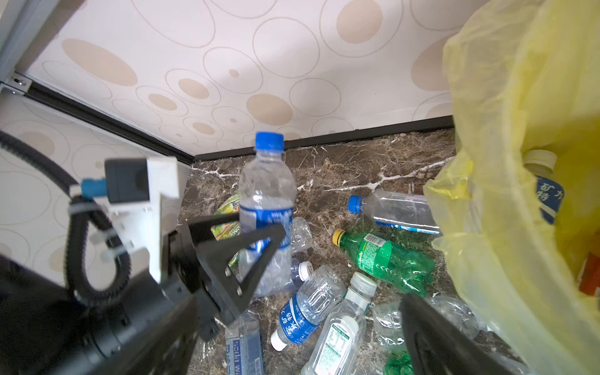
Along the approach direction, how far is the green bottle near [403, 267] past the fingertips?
about 0.155 meters
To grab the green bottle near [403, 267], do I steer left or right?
right
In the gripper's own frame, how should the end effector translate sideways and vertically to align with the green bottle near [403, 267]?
right: 0.150 meters; down: 0.145 meters
